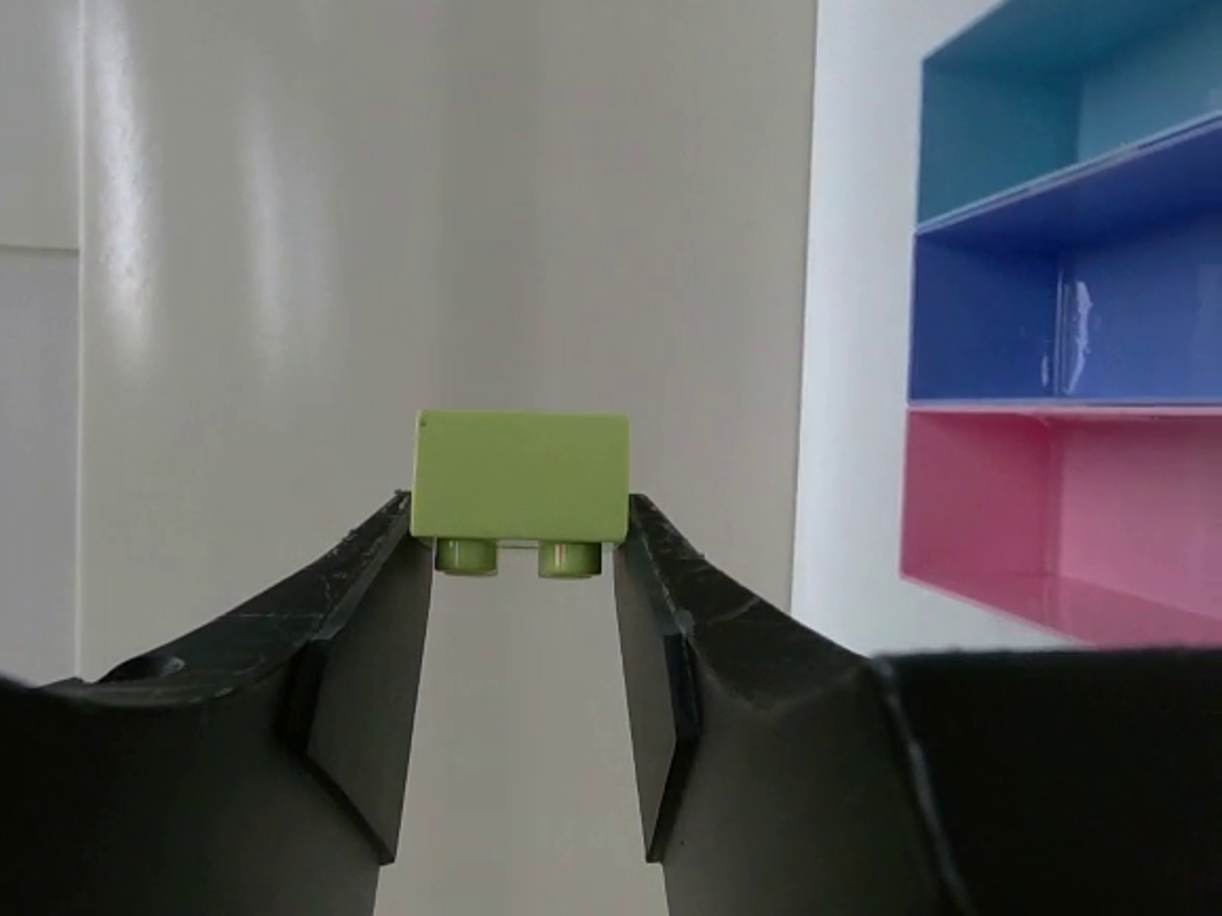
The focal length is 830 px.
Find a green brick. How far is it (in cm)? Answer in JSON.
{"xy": [497, 473], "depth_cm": 11.9}
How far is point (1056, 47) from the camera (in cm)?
32.5
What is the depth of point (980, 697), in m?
0.032
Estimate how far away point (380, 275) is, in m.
0.579
